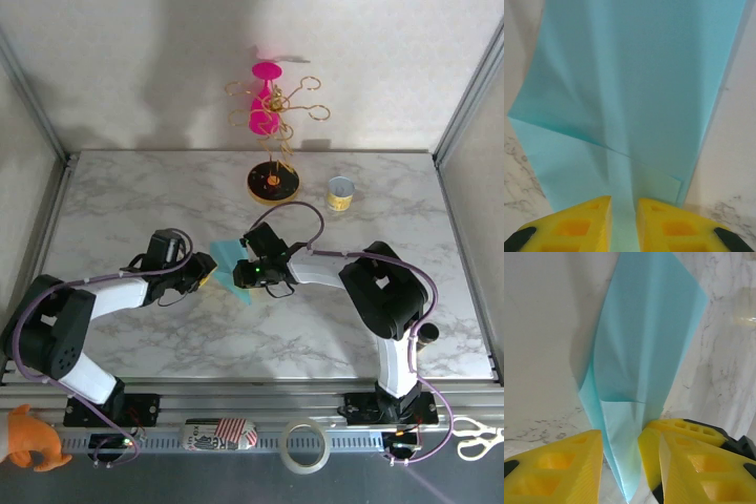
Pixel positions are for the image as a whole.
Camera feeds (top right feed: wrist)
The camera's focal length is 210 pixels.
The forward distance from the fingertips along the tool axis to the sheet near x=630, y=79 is 2.3 centimetres.
